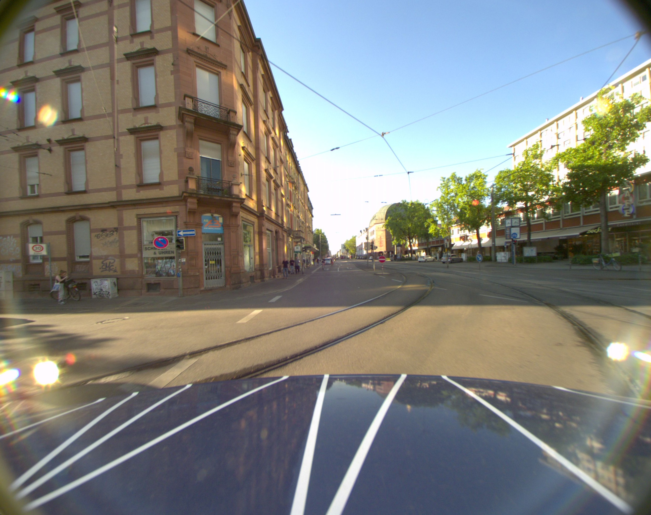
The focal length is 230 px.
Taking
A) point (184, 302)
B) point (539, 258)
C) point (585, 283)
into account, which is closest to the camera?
point (184, 302)

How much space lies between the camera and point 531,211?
1039 inches

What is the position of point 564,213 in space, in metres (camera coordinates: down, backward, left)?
(-5.70, -28.01, -29.09)

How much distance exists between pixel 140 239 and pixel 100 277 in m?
3.19

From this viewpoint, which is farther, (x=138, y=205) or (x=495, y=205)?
(x=495, y=205)

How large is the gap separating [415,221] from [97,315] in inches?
2712

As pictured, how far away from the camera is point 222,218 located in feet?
40.3

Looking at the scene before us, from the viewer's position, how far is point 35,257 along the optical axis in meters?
11.9

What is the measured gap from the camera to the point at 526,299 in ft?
26.9

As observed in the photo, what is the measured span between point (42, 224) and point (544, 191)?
42.7 m

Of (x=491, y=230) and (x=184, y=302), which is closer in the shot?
(x=184, y=302)

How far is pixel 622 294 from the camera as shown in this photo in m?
8.39

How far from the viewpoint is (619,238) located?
93.5ft

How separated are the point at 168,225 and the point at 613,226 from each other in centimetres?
3896

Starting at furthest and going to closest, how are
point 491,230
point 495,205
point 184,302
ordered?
point 491,230
point 495,205
point 184,302

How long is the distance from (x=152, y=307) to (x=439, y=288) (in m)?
13.5

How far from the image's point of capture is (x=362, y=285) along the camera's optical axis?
1434cm

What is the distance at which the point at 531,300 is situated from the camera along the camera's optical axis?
800 centimetres

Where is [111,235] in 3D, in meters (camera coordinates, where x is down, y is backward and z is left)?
(-1.25, -11.96, 11.25)

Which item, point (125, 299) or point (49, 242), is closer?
point (125, 299)

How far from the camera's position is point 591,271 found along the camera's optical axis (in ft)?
55.2

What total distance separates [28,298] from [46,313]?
5.00 m

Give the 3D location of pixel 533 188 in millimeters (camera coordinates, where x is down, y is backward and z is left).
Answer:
(-9048, -28886, -26090)
